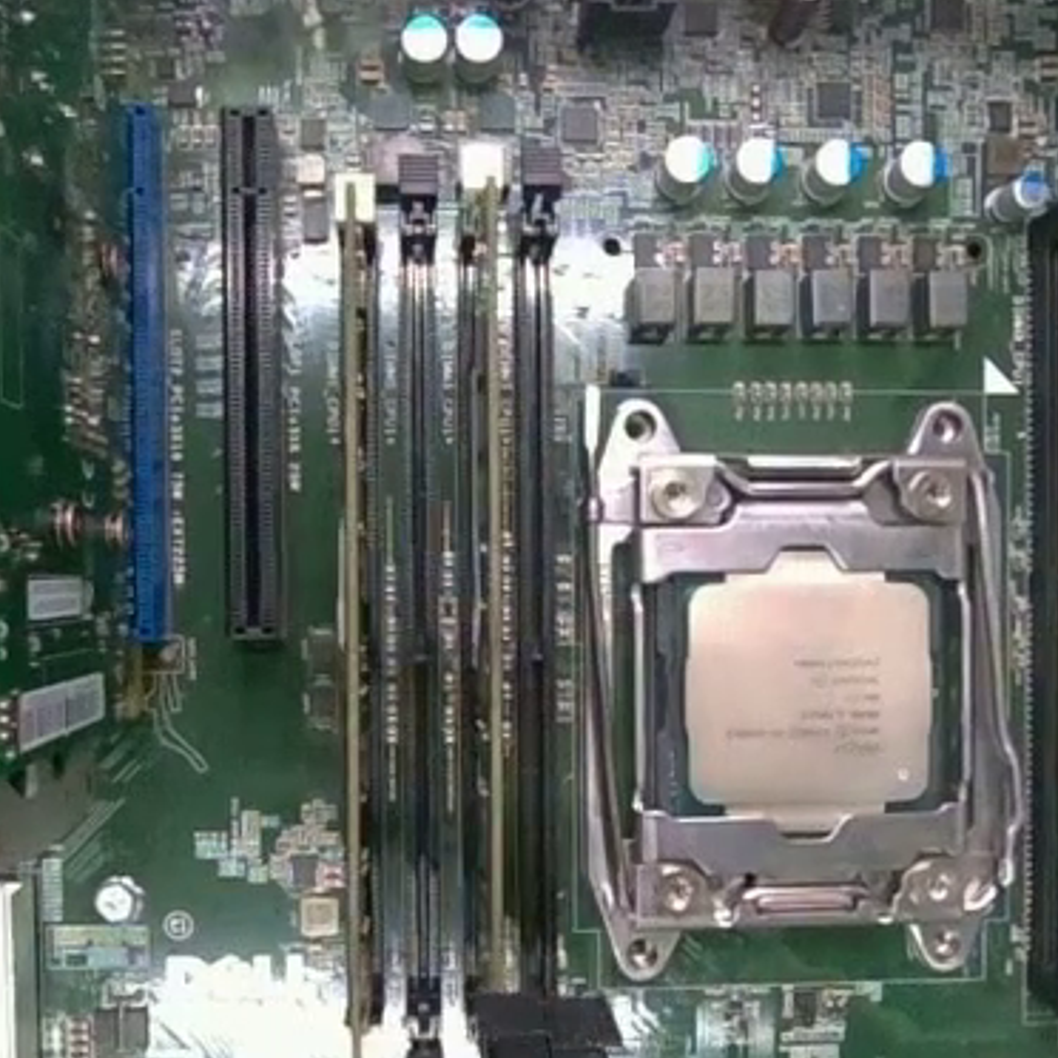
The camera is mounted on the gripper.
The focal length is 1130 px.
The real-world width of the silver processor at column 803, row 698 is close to 44 millimetres.
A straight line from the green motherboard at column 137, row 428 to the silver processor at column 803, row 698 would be 122 millimetres long.
